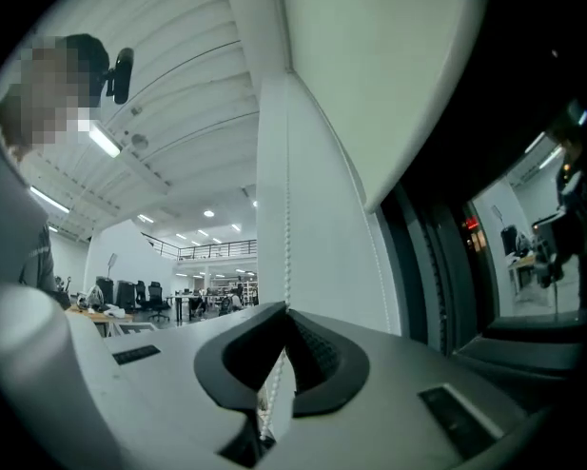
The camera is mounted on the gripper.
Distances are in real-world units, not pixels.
The distance separating the spot at pixel (405, 195) and the spot at pixel (414, 213) is roughly 3.6 cm.
The estimated depth of the spot at pixel (299, 223) from the camera is 27.3 cm.
Of the spot at pixel (243, 133) and the spot at pixel (168, 189), the one in front from the camera's view is the spot at pixel (243, 133).
